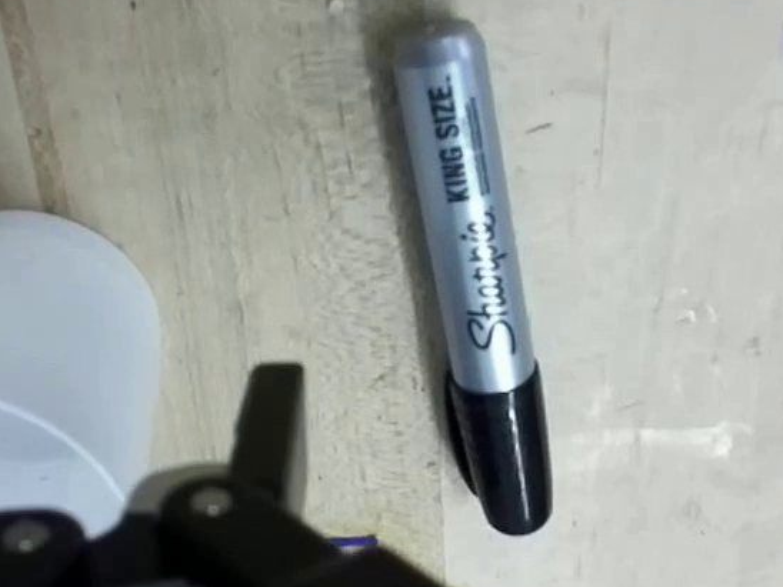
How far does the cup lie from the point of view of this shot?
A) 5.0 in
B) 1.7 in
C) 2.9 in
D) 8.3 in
D)
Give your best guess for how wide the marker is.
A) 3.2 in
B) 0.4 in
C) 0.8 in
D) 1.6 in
C)
